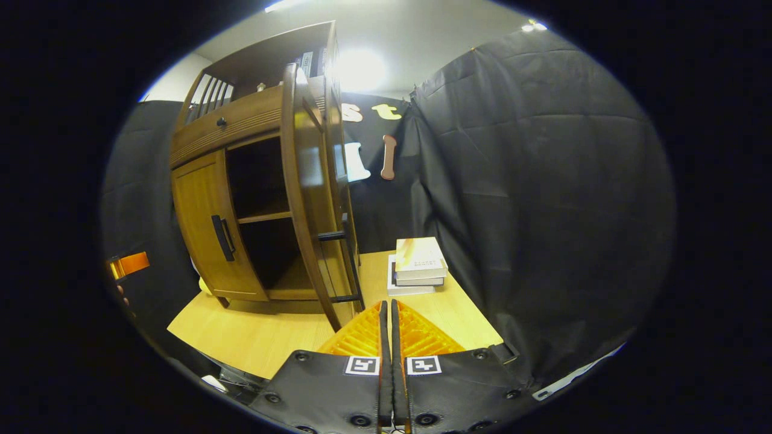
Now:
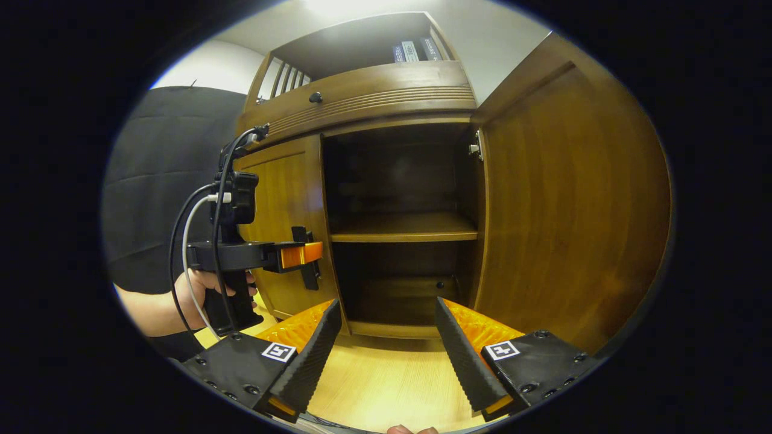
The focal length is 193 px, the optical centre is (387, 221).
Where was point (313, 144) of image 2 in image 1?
[221, 156]
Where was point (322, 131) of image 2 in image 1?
[226, 146]
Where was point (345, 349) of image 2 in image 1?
[272, 317]
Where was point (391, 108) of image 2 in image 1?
[268, 125]
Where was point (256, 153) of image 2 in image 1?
[185, 165]
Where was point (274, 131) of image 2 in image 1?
[196, 148]
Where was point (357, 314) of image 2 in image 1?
[274, 283]
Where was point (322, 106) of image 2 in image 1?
[226, 127]
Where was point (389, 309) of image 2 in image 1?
[295, 277]
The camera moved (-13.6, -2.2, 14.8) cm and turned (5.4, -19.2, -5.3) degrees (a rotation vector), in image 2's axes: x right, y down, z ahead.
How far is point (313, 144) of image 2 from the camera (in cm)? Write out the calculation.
Same point in image 1: (221, 156)
Lens distortion: too large to triangulate
Estimated depth ~ 30.9 cm
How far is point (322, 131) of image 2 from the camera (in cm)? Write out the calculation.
Same point in image 1: (226, 146)
Lens distortion: too large to triangulate
Estimated depth ~ 30.3 cm
